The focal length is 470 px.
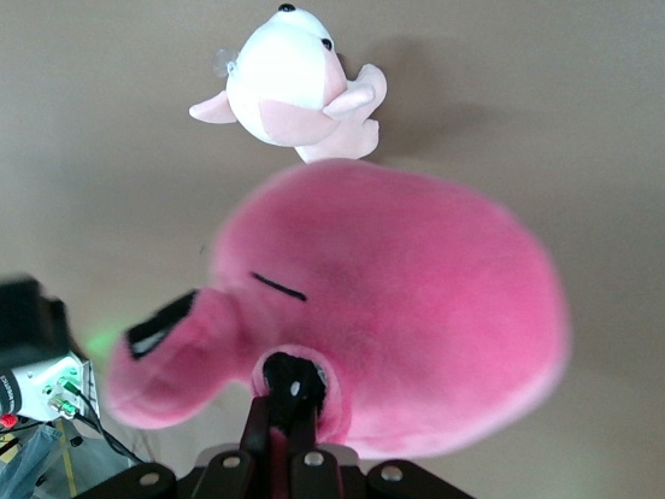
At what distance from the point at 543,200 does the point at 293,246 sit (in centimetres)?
36.6

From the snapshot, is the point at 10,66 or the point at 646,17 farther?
the point at 10,66

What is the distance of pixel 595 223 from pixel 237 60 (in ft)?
1.21

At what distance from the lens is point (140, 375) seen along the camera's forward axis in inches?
6.48

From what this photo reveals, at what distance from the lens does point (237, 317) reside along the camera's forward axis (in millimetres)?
190

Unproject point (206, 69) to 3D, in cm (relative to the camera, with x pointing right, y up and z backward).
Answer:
(-15.9, 22.6, -58.0)

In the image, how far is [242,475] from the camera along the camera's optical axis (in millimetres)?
110

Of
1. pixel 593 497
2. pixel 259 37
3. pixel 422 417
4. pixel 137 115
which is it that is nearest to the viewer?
pixel 422 417

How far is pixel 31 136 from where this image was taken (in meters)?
0.76

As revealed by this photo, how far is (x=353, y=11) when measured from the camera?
1.599 feet

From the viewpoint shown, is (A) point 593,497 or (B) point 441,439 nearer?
(B) point 441,439

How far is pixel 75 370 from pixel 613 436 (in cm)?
89.9

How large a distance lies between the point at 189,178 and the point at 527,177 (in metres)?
0.43

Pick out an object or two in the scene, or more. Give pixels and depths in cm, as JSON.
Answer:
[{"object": "toy", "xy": [408, 287], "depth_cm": 18.5}]

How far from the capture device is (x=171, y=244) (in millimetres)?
707

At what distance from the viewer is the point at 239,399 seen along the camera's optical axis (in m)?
0.76

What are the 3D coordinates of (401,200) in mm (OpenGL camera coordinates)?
(30, 21, -203)

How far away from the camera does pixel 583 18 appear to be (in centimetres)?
41.4
